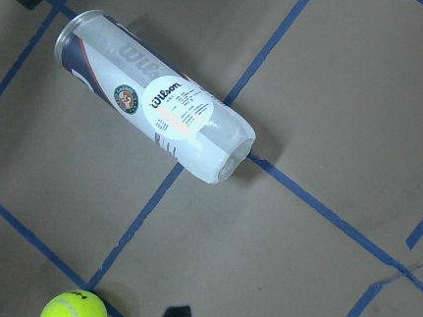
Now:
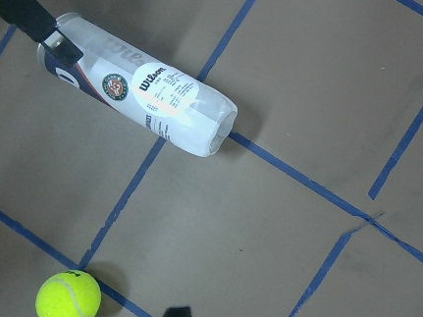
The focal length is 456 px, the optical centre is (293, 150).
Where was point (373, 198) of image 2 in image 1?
[411, 248]
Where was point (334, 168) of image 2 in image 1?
[369, 209]
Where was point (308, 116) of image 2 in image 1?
[345, 148]
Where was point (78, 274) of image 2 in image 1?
[84, 296]
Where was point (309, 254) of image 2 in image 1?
[333, 302]
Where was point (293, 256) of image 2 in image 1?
[315, 302]
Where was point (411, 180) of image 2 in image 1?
out of view
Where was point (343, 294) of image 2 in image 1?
out of view
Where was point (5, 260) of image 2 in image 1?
[15, 270]
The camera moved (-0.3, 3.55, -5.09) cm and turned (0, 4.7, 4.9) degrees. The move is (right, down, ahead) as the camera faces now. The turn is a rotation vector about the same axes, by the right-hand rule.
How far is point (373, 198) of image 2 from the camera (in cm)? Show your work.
Match in image 1: (411, 248)
Lens distortion: small
Corrected for the turn = (411, 248) rotated by (0, -4.7, -4.9) degrees = (380, 238)
Shift in y = 238 - 198 = 40 px
Pixels from centre = 238 - 150 = 88 px
Depth = (focal length × move down - pixels from centre × move ahead) / shift = (456 × 3.55 - 88 × (-5.09)) / 40 = (1618.8 - (-447.92)) / 40 = 2066.72 / 40 = 51.7 cm
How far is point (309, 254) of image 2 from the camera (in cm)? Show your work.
Match in image 1: (333, 302)
Lens distortion: small
Corrected for the turn = (333, 302) rotated by (0, -4.7, -4.9) degrees = (308, 299)
Shift in y = 299 - 254 = 45 px
Pixels from centre = 299 - 150 = 149 px
Depth = (focal length × move down - pixels from centre × move ahead) / shift = (456 × 3.55 - 149 × (-5.09)) / 45 = (1618.8 - (-758.41)) / 45 = 2377.21 / 45 = 52.8 cm
